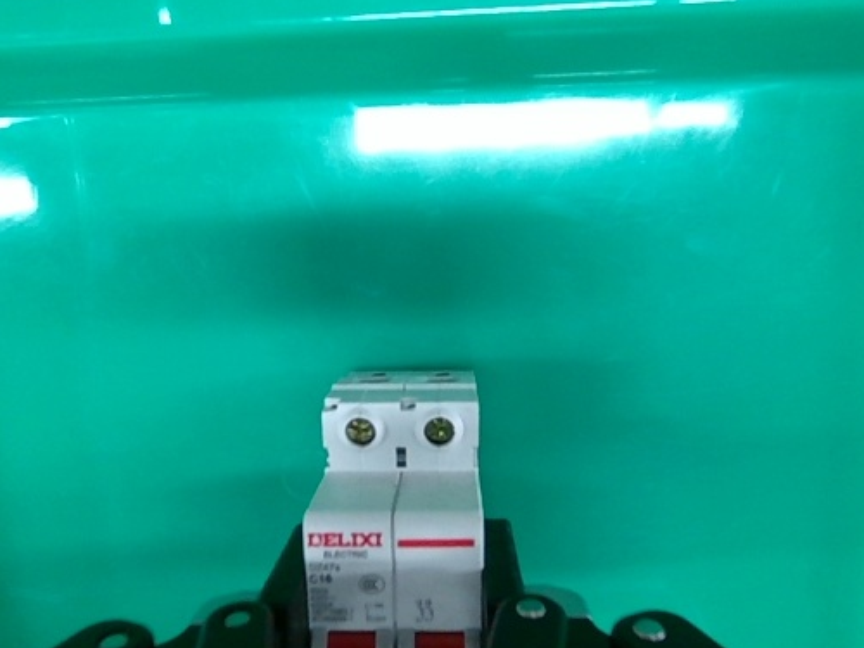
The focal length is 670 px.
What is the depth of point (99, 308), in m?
0.191
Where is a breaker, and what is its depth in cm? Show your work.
Position in the image: (393, 526)
Edges: (304, 548), (482, 548)
Span in pixels = 482 - 304 = 178 px
Physical span ~ 3.5 cm
Depth = focal length * physical span / span in pixels = 670 * 3.5 / 178 = 13.2 cm
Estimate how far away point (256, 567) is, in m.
0.203
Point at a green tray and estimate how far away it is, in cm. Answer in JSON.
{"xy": [673, 190], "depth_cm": 18.0}
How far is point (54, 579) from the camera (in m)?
0.207
